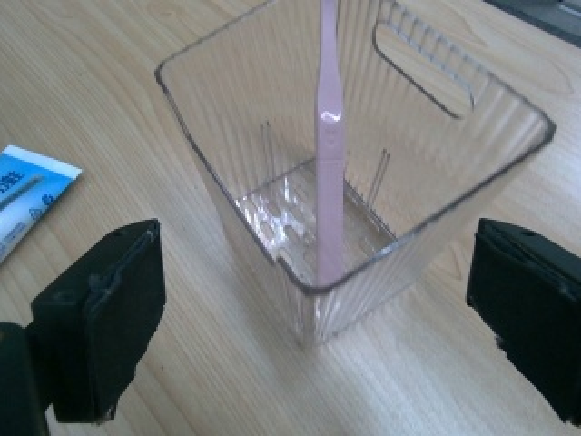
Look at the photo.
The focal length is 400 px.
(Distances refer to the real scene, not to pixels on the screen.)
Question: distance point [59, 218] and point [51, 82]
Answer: That's roughly 12.9 cm.

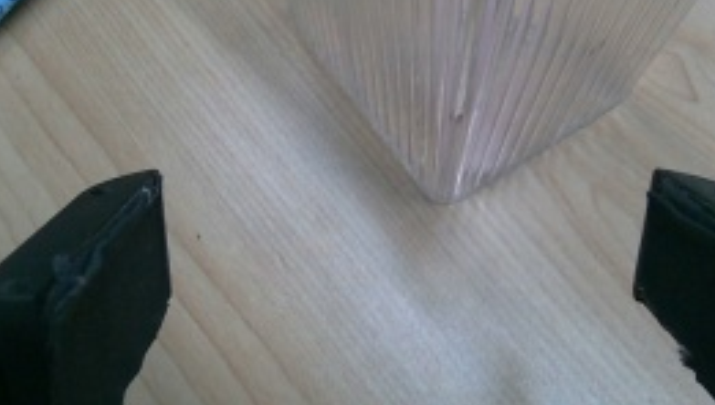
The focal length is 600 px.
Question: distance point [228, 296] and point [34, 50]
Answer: That's roughly 12.6 cm.

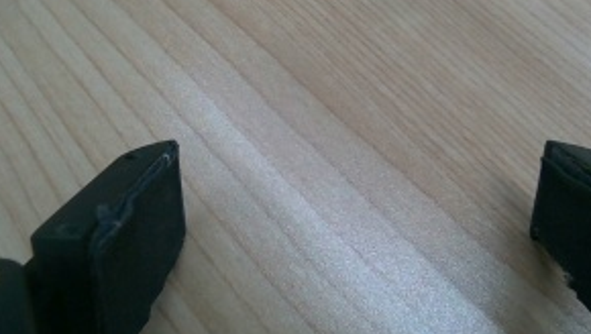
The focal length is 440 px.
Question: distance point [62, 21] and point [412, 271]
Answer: That's roughly 12.4 cm.

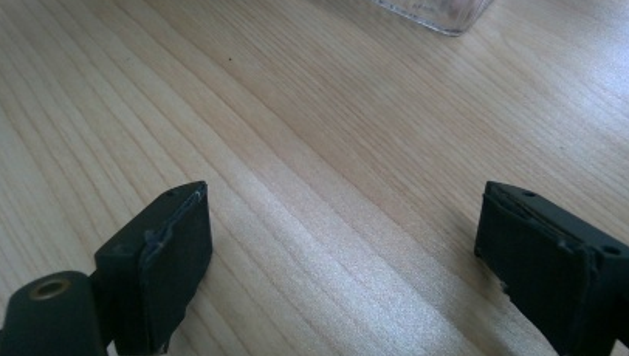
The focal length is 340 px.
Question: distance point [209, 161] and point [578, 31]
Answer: That's roughly 16.8 cm.

